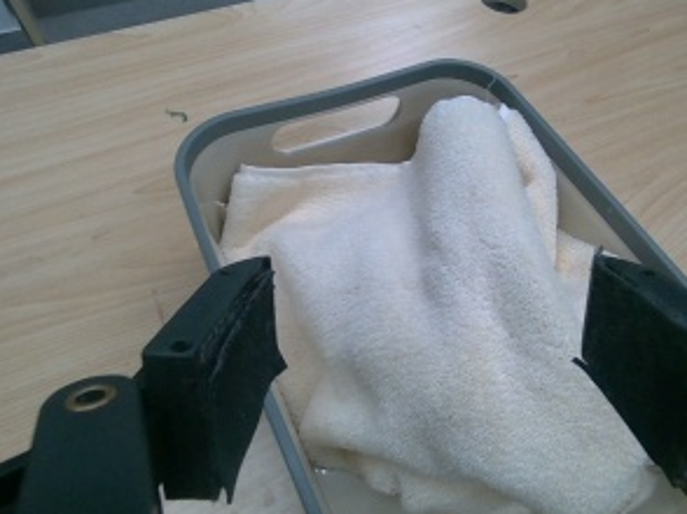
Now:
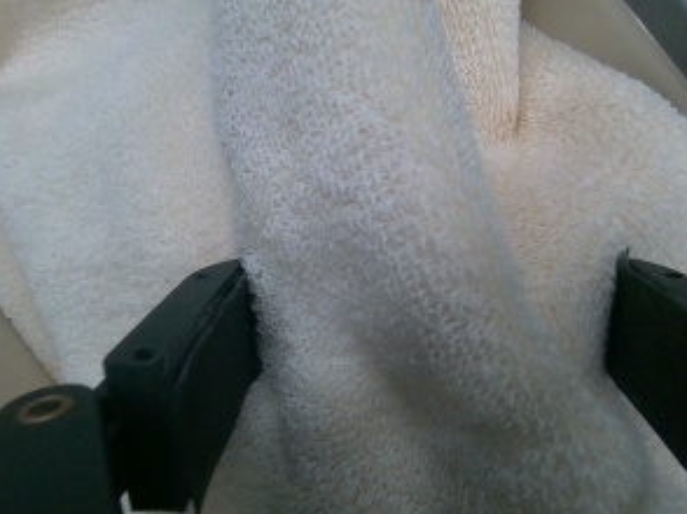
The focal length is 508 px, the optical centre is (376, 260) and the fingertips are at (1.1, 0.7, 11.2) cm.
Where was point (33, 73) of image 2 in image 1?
[306, 218]
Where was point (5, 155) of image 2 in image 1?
[301, 247]
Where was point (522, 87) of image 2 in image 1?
[558, 254]
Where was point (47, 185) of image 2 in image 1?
[325, 260]
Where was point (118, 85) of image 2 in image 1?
[357, 227]
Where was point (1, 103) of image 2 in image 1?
[293, 228]
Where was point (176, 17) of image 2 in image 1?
[387, 202]
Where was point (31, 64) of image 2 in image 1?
[303, 215]
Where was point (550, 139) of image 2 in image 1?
[572, 276]
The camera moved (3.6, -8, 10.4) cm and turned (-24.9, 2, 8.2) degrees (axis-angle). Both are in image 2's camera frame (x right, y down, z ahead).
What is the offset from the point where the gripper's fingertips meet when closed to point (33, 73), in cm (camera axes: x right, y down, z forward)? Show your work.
In image 1: (306, 218)
Lens distortion: small
With the camera's turn undone = (306, 218) rotated by (24.9, -2, -8.2) degrees = (253, -15)
Parallax in x = 253 - 33 = 220 px
Pixels from centre = 253 - 376 = -123 px
Depth = (focal length · move right - pixels from centre · move ahead) / parallax = (508 · 3.6 - (-123) · 10.4) / 220 = (1828.8 - (-1279.2)) / 220 = 3108 / 220 = 14.1 cm
Right of the camera = (x - centre x) · depth / focal length = (33 - 376) · 14.1 / 508 = -9.5 cm
Down from the camera = (y - centre y) · depth / focal length = (73 - 260) · 14.1 / 508 = -5.2 cm
Offset = (right, down, depth) - fingertips = (-9.5, -5.2, 14.1) - (1.1, 0.7, 11.2) = (-10.6, -5.9, 2.9) cm
Between the fingers? no
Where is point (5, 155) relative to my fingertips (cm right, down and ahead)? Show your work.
In image 1: (301, 247)
Lens distortion: small
With the camera's turn undone = (301, 247) rotated by (24.9, -2, -8.2) degrees = (255, 23)
Parallax in x = 255 - 5 = 250 px
Pixels from centre = 255 - 376 = -121 px
Depth = (focal length · move right - pixels from centre · move ahead) / parallax = (508 · 3.6 - (-121) · 10.4) / 250 = (1828.8 - (-1258.4)) / 250 = 3087.2 / 250 = 12.3 cm
Right of the camera = (x - centre x) · depth / focal length = (5 - 376) · 12.3 / 508 = -9.0 cm
Down from the camera = (y - centre y) · depth / focal length = (155 - 260) · 12.3 / 508 = -2.5 cm
Offset = (right, down, depth) - fingertips = (-9.0, -2.5, 12.3) - (1.1, 0.7, 11.2) = (-10.1, -3.2, 1.1) cm
Between the fingers? no
